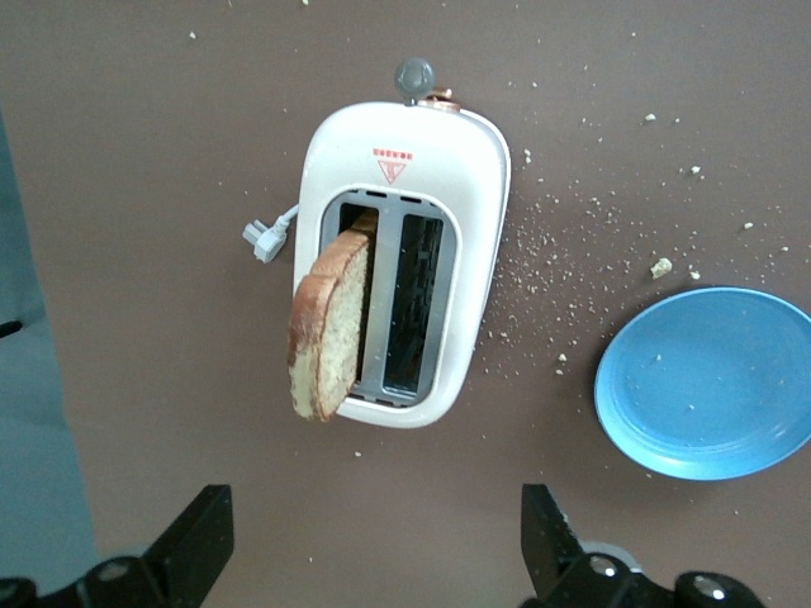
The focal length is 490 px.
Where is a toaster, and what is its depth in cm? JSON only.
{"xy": [421, 161], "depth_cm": 28.7}
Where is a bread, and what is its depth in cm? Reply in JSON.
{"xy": [331, 303], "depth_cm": 26.4}
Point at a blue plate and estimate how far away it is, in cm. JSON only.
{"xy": [702, 392], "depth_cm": 46.3}
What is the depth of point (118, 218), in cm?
52.5
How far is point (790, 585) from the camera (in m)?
0.525
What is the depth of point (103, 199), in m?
0.520
